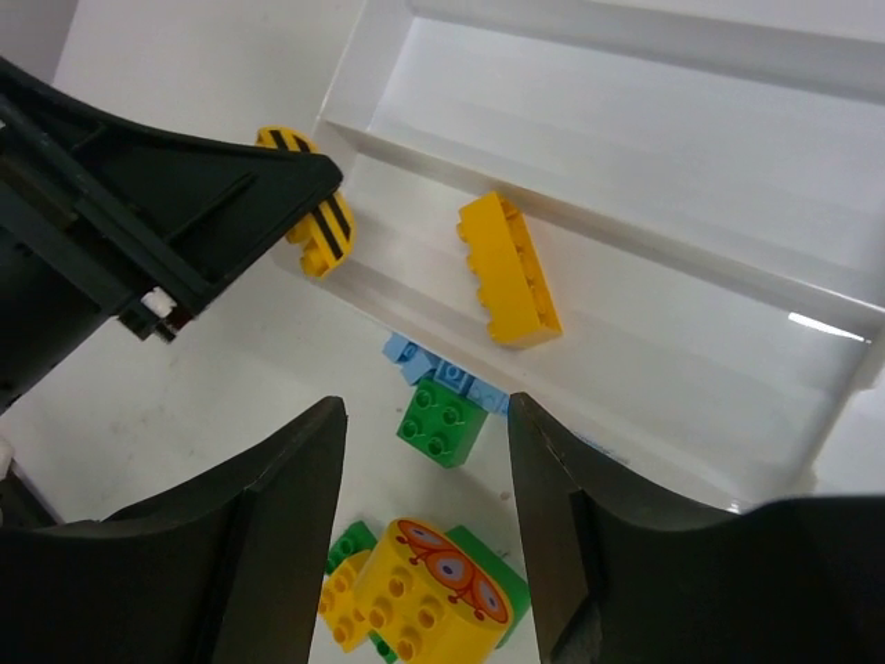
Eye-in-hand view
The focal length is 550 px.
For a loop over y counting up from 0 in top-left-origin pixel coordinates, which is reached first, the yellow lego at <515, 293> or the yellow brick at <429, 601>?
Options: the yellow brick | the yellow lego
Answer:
the yellow lego
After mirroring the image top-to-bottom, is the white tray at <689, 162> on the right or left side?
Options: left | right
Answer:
right
